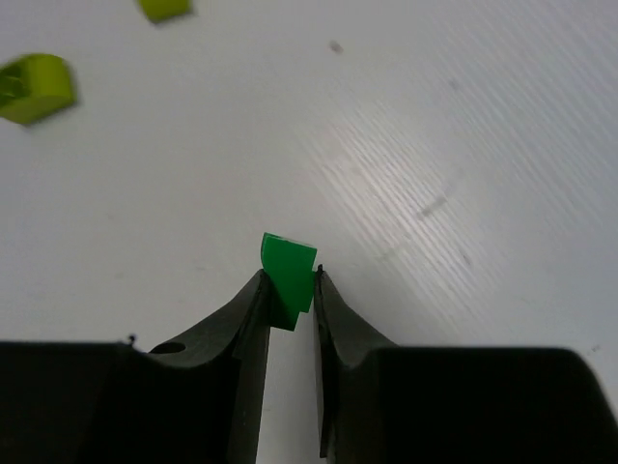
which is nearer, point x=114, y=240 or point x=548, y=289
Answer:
point x=548, y=289
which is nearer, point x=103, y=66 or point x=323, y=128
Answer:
point x=323, y=128
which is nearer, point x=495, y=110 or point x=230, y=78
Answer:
point x=495, y=110
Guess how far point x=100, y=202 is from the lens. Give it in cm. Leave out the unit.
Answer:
25.5
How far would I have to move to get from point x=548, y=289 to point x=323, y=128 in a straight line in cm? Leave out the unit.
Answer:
15.3
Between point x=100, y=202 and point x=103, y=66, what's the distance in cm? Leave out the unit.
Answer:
9.8
